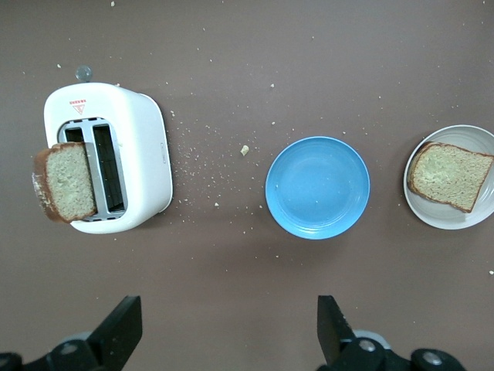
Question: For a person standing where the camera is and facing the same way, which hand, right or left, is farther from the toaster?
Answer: right

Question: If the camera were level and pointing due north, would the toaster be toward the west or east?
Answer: west

